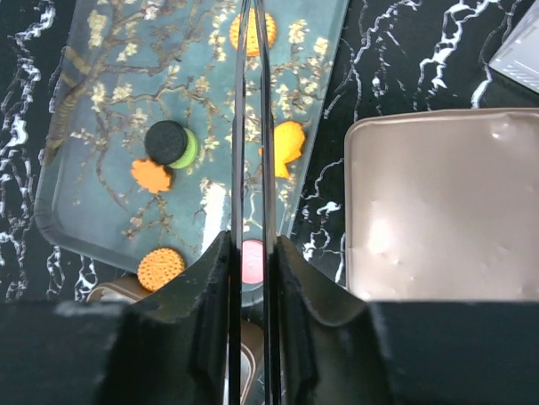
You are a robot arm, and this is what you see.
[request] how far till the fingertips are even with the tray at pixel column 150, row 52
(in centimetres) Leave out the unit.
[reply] 29.4
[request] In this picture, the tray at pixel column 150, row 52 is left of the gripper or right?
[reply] left
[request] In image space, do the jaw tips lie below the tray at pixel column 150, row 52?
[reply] yes
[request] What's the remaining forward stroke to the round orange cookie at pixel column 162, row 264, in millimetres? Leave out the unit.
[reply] 100
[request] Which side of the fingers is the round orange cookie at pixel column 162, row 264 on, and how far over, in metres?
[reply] left 0.099
